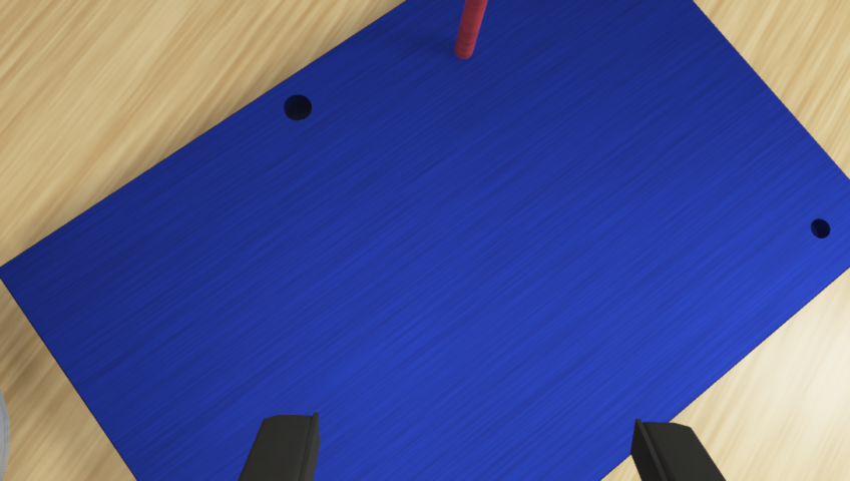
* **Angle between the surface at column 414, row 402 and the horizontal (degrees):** 0
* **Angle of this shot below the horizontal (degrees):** 77
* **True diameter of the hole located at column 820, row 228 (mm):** 6
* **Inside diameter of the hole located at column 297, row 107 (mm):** 8
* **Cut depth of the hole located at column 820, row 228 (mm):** 7
